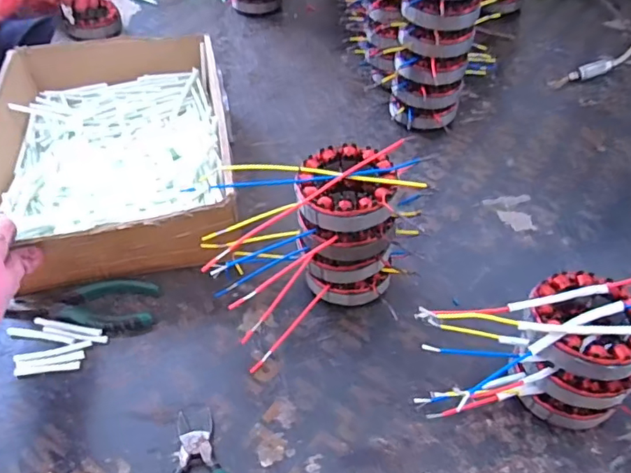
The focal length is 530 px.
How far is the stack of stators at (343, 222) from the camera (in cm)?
49.3
